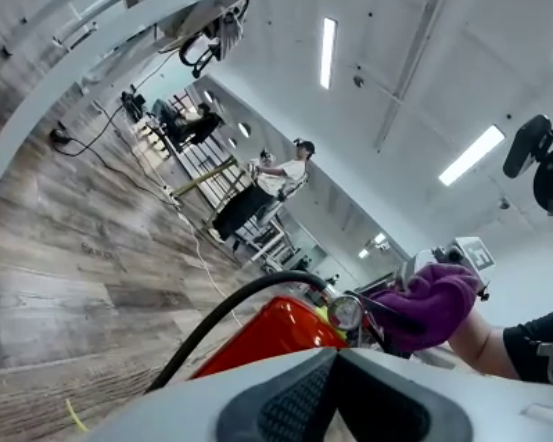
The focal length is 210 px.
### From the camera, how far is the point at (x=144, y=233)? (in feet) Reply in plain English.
3.3 feet.

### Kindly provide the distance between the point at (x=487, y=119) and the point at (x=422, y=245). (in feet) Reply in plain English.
Looks like 7.8 feet.

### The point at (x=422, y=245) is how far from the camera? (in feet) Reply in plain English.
Estimated at 10.5 feet.

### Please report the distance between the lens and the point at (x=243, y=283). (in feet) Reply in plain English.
The camera is 6.2 feet from the point at (x=243, y=283).

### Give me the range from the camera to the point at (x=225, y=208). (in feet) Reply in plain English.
The camera is 8.0 feet from the point at (x=225, y=208).

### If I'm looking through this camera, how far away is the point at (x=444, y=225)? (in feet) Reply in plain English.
Roughly 10.7 feet.

